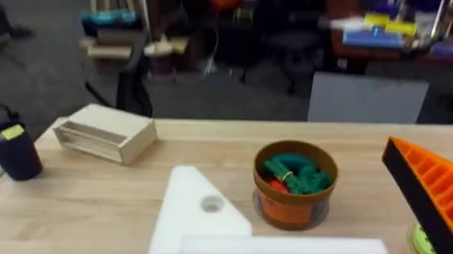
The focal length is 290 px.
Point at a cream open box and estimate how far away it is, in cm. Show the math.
Location: (103, 133)
Edge pixels: (63, 122), (151, 145)
Apparent size = √((151 − 63)² + (145 − 122)²) = 91 px
Real size ≈ 20.0 cm
Depth = focal length × real size ÷ apparent size = 290 × 20.0 ÷ 91 = 63.7 cm
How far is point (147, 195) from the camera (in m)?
0.550
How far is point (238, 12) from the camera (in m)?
2.968
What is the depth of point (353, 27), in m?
1.781
